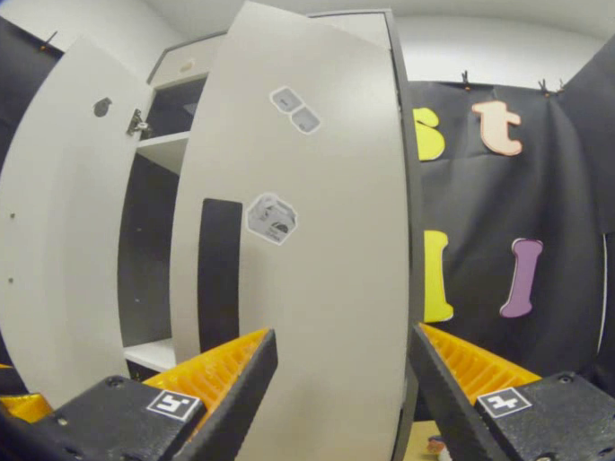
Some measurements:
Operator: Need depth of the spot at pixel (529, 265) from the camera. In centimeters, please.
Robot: around 70.3 centimetres
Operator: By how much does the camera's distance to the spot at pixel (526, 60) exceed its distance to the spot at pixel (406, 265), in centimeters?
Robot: around 54.1 centimetres
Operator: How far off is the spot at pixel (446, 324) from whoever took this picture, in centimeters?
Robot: around 76.2 centimetres
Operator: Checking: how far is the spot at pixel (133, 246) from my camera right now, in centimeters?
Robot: around 50.8 centimetres
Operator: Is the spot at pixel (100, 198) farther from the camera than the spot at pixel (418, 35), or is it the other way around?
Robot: the spot at pixel (418, 35)
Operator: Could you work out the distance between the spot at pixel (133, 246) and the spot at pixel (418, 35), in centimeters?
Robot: around 162.3 centimetres
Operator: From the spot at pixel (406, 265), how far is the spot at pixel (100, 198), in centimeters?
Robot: around 49.8 centimetres
